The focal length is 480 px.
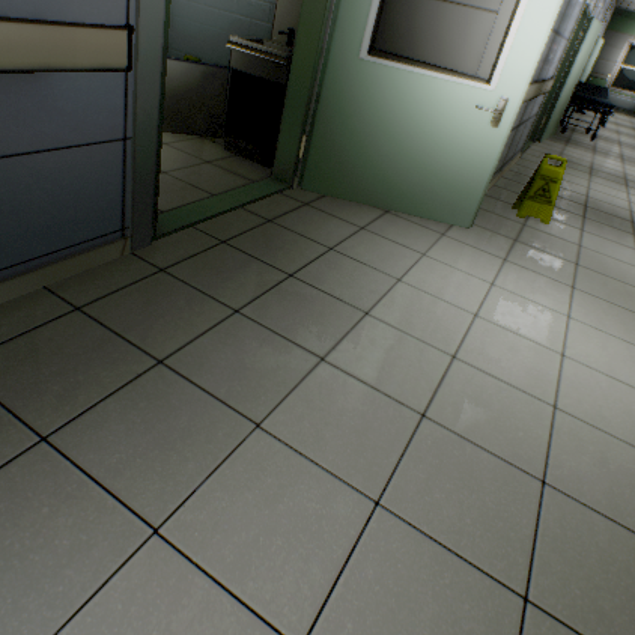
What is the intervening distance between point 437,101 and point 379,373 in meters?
2.23

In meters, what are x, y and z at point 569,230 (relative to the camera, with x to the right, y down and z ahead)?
(2.41, -0.85, 4.52)

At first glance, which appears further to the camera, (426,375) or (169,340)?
(426,375)

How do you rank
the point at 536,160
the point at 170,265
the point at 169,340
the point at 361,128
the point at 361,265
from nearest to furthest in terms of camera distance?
the point at 169,340, the point at 170,265, the point at 361,265, the point at 361,128, the point at 536,160

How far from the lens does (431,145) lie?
354 centimetres

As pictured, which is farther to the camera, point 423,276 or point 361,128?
point 361,128

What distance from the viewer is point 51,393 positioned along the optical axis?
5.85 feet

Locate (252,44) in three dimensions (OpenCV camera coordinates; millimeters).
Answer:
(-532, -2231, 3657)

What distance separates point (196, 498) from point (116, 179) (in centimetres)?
156

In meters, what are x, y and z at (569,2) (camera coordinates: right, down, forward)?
(2.57, -3.21, 4.49)

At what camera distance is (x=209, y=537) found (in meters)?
1.51

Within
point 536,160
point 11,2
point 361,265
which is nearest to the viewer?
point 11,2

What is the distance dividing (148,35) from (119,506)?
1892 mm

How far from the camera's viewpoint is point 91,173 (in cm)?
216

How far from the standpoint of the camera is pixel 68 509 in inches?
58.4

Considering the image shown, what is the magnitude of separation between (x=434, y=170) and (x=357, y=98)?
82cm

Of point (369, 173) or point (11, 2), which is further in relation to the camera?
point (369, 173)

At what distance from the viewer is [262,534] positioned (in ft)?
5.08

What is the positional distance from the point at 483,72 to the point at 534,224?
1.57 meters

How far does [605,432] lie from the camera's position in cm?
226

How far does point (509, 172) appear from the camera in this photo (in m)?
5.95

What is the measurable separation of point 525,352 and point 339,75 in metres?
2.27

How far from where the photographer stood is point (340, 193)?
3.83m
